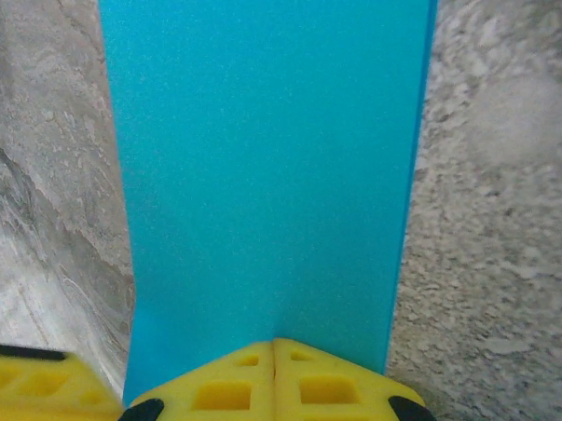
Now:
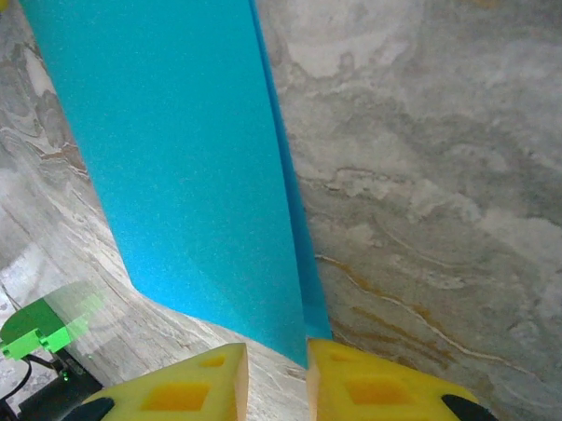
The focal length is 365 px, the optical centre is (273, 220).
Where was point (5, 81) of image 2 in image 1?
[103, 272]
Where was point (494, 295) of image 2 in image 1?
out of view
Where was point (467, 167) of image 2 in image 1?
out of view
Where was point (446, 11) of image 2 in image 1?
out of view
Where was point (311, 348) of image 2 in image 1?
on the gripper
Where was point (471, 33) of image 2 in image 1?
out of view
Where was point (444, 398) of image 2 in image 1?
on the gripper
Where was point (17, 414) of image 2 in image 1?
out of view
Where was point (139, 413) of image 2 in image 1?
on the gripper
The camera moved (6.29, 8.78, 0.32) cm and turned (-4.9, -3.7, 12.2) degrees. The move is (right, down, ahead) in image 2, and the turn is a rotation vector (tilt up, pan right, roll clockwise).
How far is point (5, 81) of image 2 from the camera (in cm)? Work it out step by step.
Same point in image 1: (103, 272)
Lens distortion: small
Corrected for the turn = (103, 272) rotated by (4.9, 3.7, -12.2) degrees = (143, 271)
Shift in y = 271 - 81 = 190 px
Pixels from centre = 271 - 220 = 51 px
Depth = (focal length * move down - pixels from centre * move ahead) / shift = (365 * 8.78 - 51 * 0.32) / 190 = (3204.7 - 16.32) / 190 = 3188.38 / 190 = 16.8 cm
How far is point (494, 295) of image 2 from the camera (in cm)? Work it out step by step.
Same point in image 1: out of view, so can't triangulate
Depth by eye ≈ 6.0 cm
